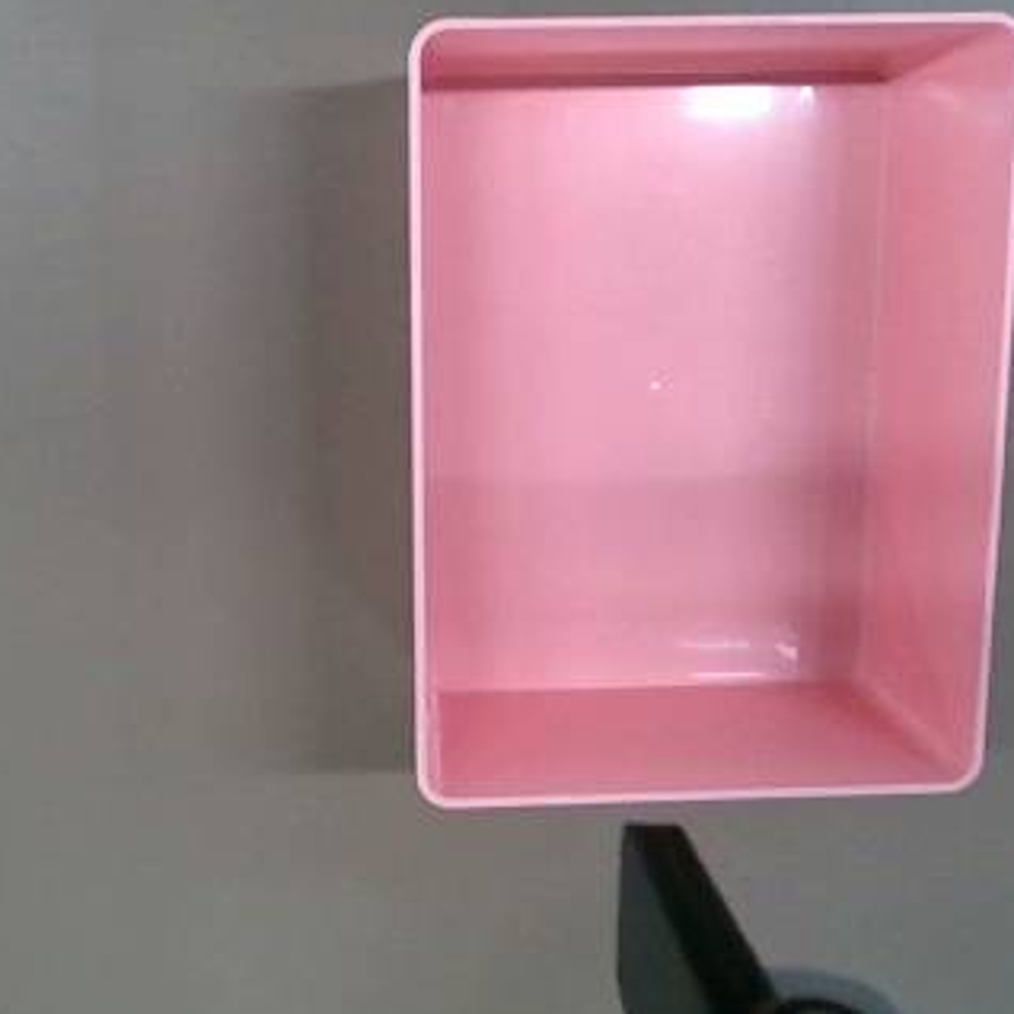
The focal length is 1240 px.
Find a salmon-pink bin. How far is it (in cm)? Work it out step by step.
Position in the image: (712, 247)
Edges: (412, 412), (1005, 407)
Apparent size = sqrt((1005 - 412)**2 + (412 - 407)**2) = 593 px
Actual size ~ 25.5 cm
Distance from the camera = focal length * actual size / apparent size = 1240 * 25.5 / 593 = 53.3 cm
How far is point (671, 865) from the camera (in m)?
0.132
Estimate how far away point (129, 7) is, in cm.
56.2
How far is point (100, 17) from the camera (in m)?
0.562
